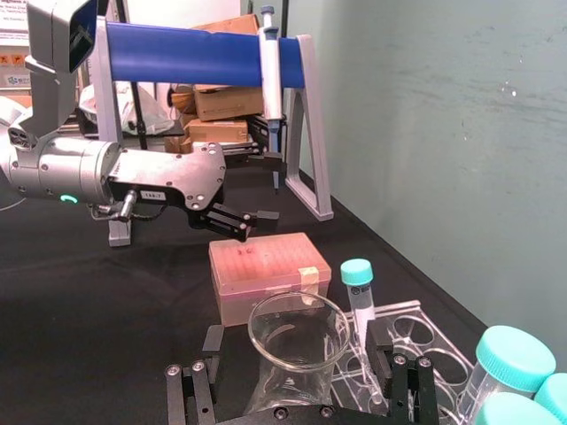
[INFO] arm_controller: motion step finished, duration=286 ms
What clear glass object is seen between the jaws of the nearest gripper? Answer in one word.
Beaker
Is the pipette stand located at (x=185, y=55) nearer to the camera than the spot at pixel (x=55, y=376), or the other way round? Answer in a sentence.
Between the spot at pixel (x=55, y=376) and the pipette stand located at (x=185, y=55), the one that comes first in depth is the spot at pixel (x=55, y=376).
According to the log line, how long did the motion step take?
The motion step took 286 ms.
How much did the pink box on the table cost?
I can't tell the price of the pink box from a photo.
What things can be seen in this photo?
There is a robot arm, a blue and grey stand with a pipette, a pink box, a clear glass beaker, tubes with turquoise caps, a clear rack and some cardboard boxes.
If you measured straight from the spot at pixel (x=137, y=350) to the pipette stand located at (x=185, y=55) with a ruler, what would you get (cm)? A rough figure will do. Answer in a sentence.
The pipette stand located at (x=185, y=55) lies at a distance from the spot at pixel (x=137, y=350) of about 35 centimetres.
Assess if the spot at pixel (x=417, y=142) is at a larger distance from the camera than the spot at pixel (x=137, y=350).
Yes
